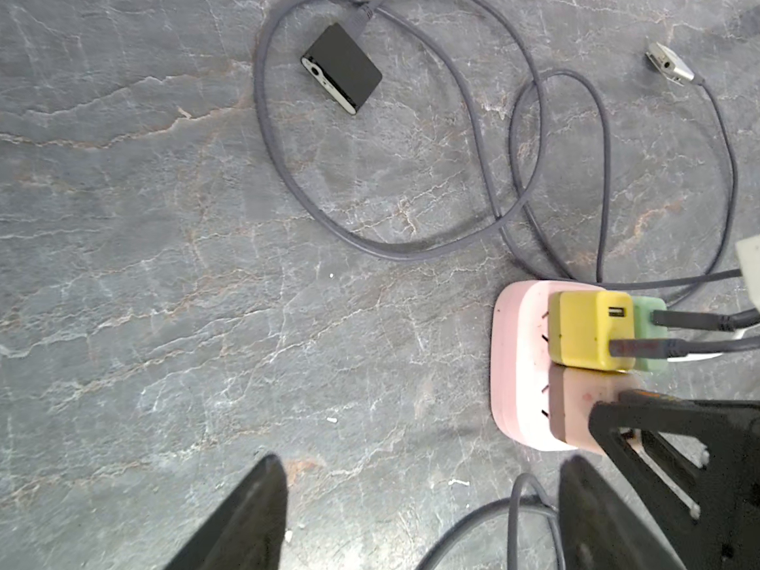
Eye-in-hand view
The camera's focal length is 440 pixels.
Operator: Knock the black adapter at [335, 60] into the pink power strip at [518, 335]: which way does the pink power strip at [518, 335] go on camera, left or right?
Robot: Right.
Operator: Sweeping a sheet leftward across the whole view, which ends up covered last: the black adapter at [335, 60] or the pink power strip at [518, 335]?
Robot: The black adapter.
